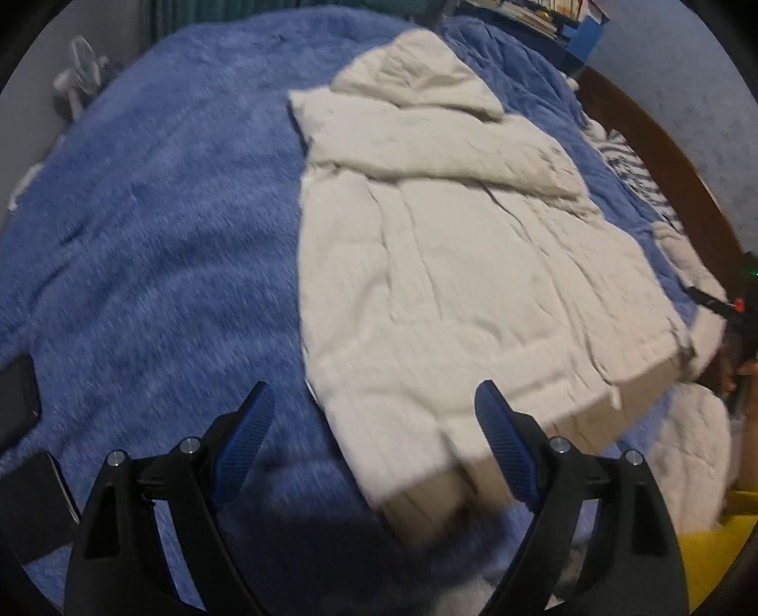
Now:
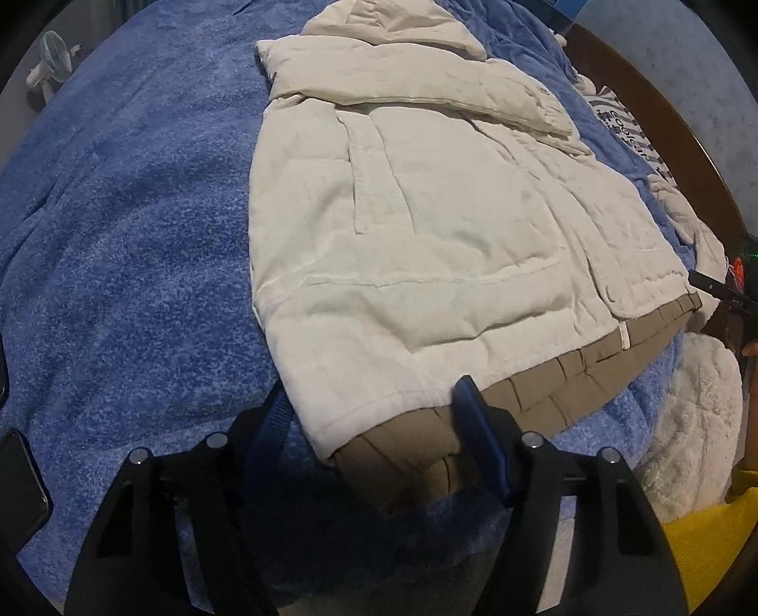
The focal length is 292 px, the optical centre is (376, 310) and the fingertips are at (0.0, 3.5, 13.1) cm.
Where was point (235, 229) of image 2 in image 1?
[284, 306]
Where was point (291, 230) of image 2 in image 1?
[338, 318]
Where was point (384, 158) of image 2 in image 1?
[414, 242]
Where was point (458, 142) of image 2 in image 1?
[478, 220]
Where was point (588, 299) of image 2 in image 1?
[583, 371]
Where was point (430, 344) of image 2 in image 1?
[453, 416]
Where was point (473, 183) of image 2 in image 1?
[491, 270]
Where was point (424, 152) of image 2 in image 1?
[449, 237]
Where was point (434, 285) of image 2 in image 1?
[456, 368]
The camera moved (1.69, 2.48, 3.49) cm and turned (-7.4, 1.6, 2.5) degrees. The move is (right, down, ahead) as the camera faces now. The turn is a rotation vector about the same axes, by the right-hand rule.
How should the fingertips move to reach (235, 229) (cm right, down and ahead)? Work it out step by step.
Match in image 1: (284, 306)
Lens distortion: too large to triangulate
Depth ~ 16.6 cm
Right of the camera ~ -9.1 cm
Down from the camera ~ -5.2 cm
From the fingertips = (right, down, depth) - fingertips = (-9.1, -5.2, 16.6) - (0.0, 3.5, 13.1) = (-9.1, -8.7, 3.5) cm
Would the fingertips close on that exact spot? no
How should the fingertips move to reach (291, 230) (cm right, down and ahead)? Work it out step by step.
Match in image 1: (338, 318)
Lens distortion: too large to triangulate
Depth ~ 14.0 cm
Right of the camera ~ -4.3 cm
Down from the camera ~ -4.1 cm
From the fingertips = (right, down, depth) - fingertips = (-4.3, -4.1, 14.0) - (0.0, 3.5, 13.1) = (-4.3, -7.6, 0.9) cm
Would the fingertips close on that exact spot? no
